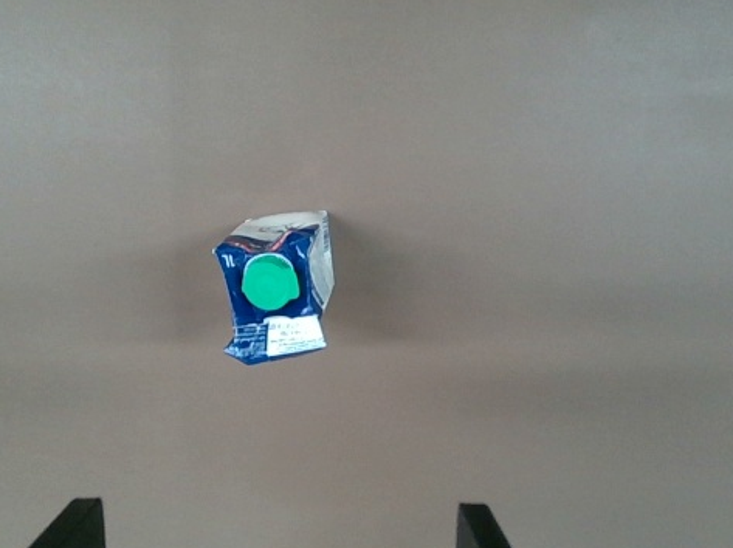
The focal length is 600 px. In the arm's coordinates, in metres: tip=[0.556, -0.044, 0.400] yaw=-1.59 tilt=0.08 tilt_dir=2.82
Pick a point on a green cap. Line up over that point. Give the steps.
Green cap: at (268, 288)
Where the gripper would land: (313, 332)
Error right in the image ≈ -0.027 m
Error up in the image ≈ 0.027 m
Image right, in the arm's axes = (cos(yaw), sin(yaw)) = (cos(-1.59), sin(-1.59)) = (-0.019, -1.000)
Image up, in the arm's axes = (-sin(yaw), cos(yaw)) = (1.000, -0.019)
Move = error right * image right + error up * image up = -0.027 * (-0.019, -1.000) + 0.027 * (1.000, -0.019) = (0.028, 0.026) m
Goal = tip + move = (0.556, -0.044) + (0.028, 0.026) = (0.584, -0.018) m
Distance to move = sqrt(0.028^2 + 0.026^2) = 0.038 m
Lined up before moving (within 0.02 m)? 0.038 >= 0.02, so no
